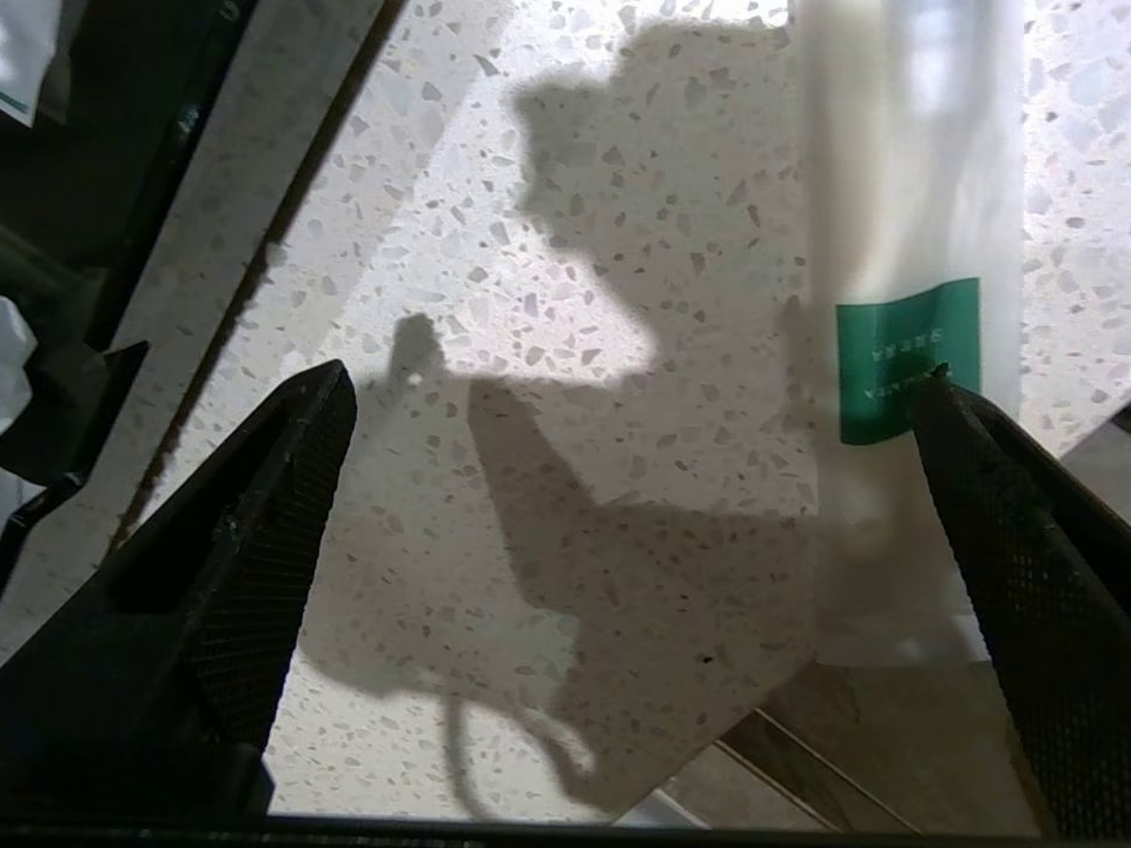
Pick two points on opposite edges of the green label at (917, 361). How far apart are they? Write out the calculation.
Actual size ≈ 2.6 cm
Endpoints: (839, 364), (979, 359)
Size in pixels = √((979 - 839)² + (364 - 359)²) = 140 px
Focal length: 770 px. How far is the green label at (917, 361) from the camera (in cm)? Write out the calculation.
Depth = focal length · actual size / size in pixels = 770 · 2.6 / 140 = 14.3 cm
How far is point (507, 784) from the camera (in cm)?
21.7
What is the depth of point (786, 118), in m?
0.140
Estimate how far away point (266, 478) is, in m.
0.102
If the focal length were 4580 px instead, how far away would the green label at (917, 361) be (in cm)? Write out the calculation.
Depth = focal length · actual size / size in pixels = 4580 · 2.6 / 140 = 85.1 cm
